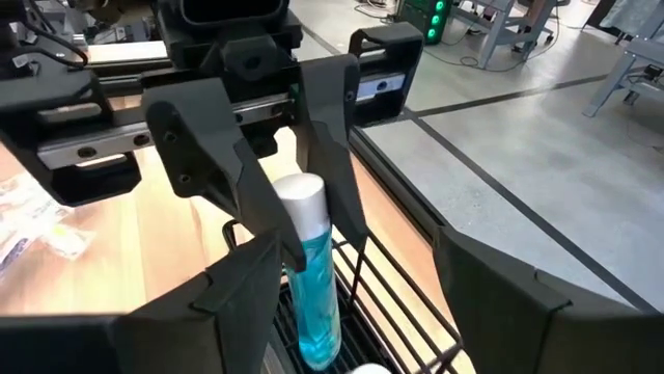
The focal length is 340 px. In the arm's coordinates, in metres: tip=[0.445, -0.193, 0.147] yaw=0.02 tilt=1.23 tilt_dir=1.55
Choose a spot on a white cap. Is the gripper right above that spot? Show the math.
White cap: at (303, 204)
Going straight down, the gripper lands: below the image
Offset right in the image ≈ -0.021 m
Offset up in the image ≈ 0.021 m
Image right, in the arm's axes = (cos(yaw), sin(yaw)) = (cos(0.02), sin(0.02)) = (1.000, 0.020)
Image up, in the arm's axes = (-sin(yaw), cos(yaw)) = (-0.020, 1.000)
Move = offset right × image right + offset up × image up = -0.021 × (1.000, 0.020) + 0.021 × (-0.020, 1.000) = (-0.021, 0.021) m
Target = tip + move = (0.445, -0.193) + (-0.021, 0.021) = (0.424, -0.172) m
Length of the move = √((-0.021)² + 0.021²) = 0.030 m
Lined up (within 0.02 m)? 0.030 ≥ 0.02, so no
